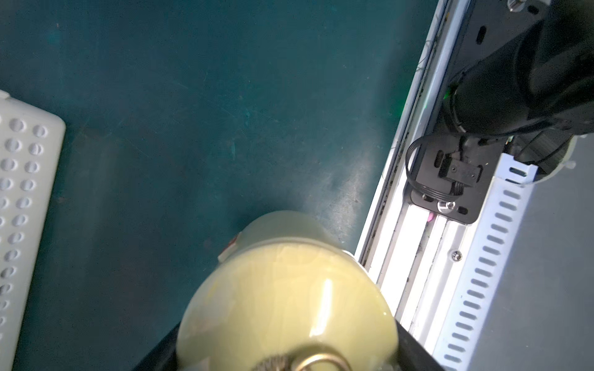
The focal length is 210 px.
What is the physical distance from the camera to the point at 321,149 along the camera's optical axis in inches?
7.99

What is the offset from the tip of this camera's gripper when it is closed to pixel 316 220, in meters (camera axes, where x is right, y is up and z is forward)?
(0.024, 0.032, 0.110)

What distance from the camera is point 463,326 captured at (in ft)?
0.717

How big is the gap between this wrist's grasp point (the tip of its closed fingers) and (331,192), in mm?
130

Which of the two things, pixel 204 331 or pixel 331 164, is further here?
pixel 331 164

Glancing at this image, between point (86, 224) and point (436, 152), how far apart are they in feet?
1.116

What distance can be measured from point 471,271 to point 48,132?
40.9cm

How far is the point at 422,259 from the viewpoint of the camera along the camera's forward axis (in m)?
0.211

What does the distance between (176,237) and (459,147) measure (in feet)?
0.924

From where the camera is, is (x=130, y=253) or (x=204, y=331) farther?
(x=130, y=253)

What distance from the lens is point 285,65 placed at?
19.8 cm

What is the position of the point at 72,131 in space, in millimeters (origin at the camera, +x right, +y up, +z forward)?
(-207, 62, 196)

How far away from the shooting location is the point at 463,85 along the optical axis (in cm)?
17.7

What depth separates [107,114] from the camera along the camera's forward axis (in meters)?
0.196

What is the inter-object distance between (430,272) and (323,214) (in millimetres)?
124

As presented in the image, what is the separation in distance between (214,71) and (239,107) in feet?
0.127

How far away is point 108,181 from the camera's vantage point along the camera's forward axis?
0.199m

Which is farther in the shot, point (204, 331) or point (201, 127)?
point (201, 127)

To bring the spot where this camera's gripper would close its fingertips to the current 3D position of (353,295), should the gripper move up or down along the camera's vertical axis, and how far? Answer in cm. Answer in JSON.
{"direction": "up", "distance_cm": 2.1}

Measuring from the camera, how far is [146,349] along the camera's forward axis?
208 millimetres

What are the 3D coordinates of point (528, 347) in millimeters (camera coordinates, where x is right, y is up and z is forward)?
(254, -146, 222)

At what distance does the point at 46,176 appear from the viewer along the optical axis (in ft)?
0.588

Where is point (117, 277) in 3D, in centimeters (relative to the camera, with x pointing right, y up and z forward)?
(-17.3, -7.0, 20.4)

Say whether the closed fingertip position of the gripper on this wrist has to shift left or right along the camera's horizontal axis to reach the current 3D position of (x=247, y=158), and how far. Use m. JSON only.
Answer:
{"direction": "left", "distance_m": 0.044}

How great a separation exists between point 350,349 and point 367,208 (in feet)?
0.515
